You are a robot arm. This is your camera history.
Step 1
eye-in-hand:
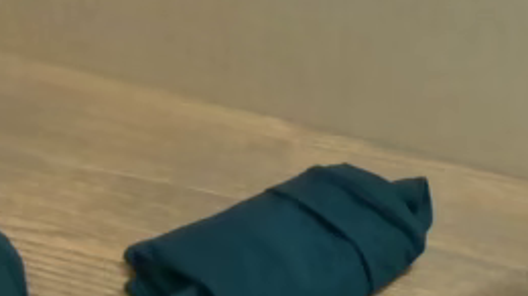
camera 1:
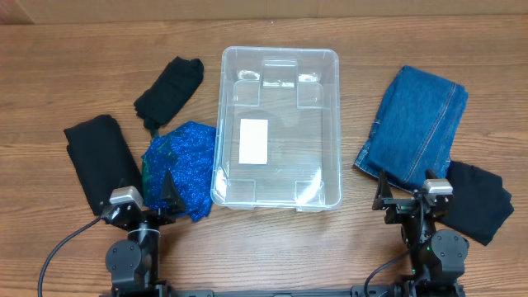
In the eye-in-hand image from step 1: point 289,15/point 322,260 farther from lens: point 289,15
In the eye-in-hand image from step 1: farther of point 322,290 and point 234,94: point 234,94
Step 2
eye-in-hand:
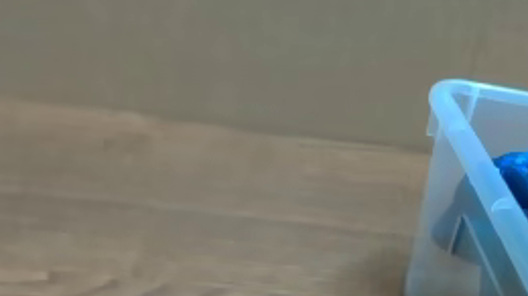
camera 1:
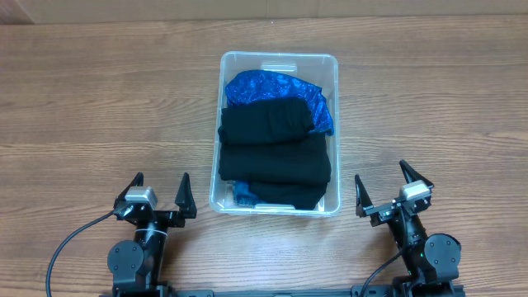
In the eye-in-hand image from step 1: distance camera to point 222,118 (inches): 23.7
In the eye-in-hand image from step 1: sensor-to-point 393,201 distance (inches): 16.9
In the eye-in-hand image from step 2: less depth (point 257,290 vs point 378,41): point 257,290
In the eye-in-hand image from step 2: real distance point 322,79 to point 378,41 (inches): 2.4
